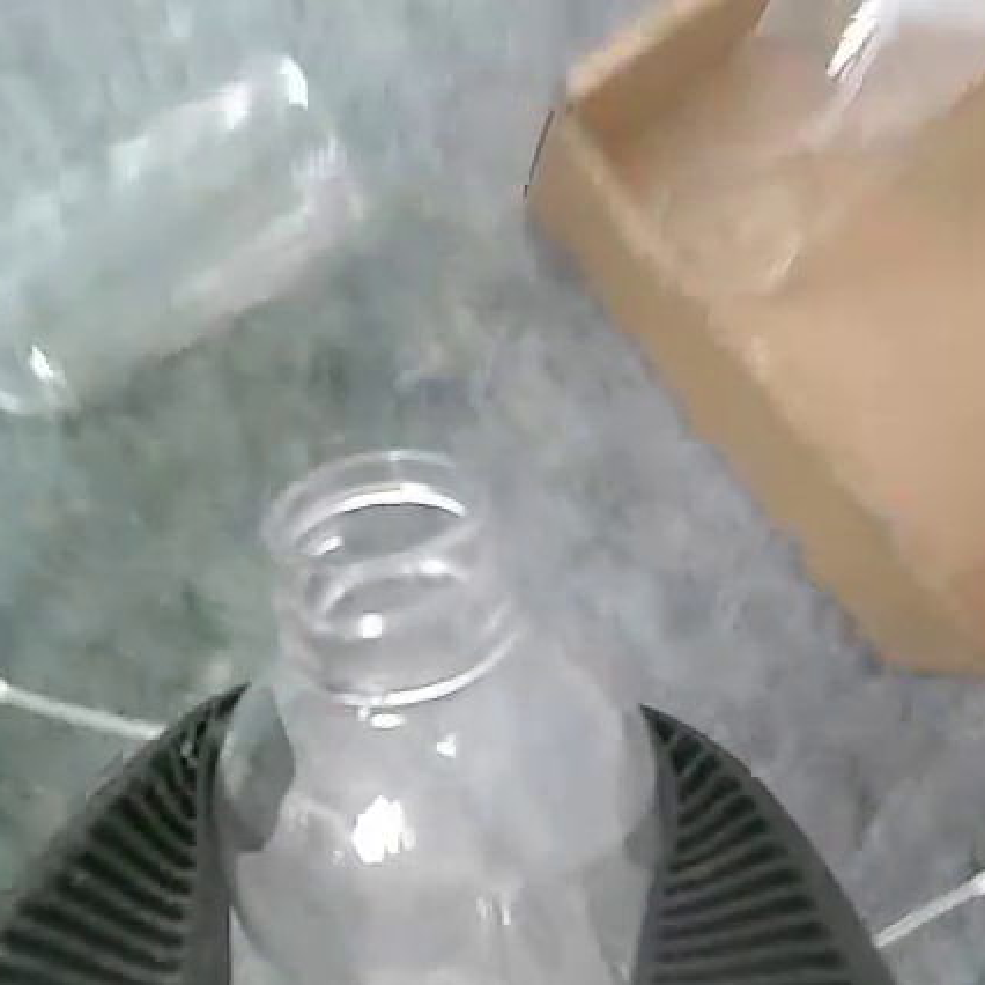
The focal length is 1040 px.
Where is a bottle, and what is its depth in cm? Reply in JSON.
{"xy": [204, 213], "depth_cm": 27.9}
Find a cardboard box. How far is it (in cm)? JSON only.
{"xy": [935, 405], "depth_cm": 28.9}
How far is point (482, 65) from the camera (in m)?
0.292
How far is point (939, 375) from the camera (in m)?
0.290
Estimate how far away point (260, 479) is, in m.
0.274
